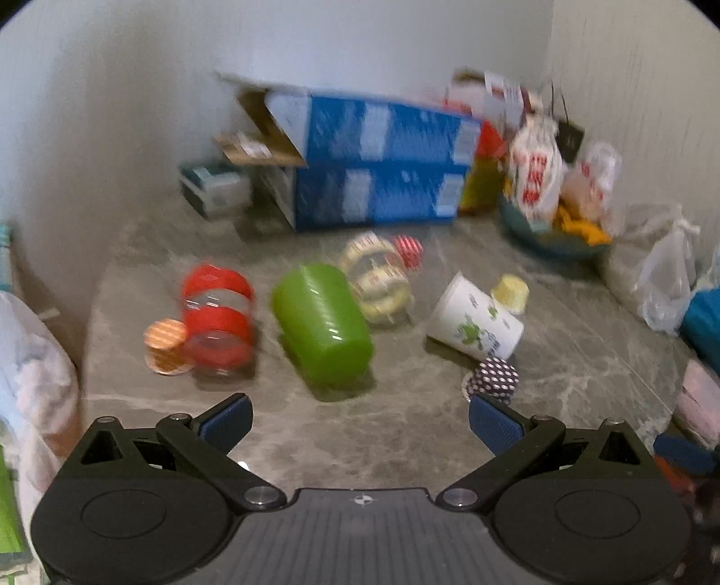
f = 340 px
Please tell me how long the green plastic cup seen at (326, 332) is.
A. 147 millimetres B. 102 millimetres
B

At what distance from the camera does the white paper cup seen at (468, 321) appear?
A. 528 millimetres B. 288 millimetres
B

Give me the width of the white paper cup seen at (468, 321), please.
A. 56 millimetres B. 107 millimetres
A

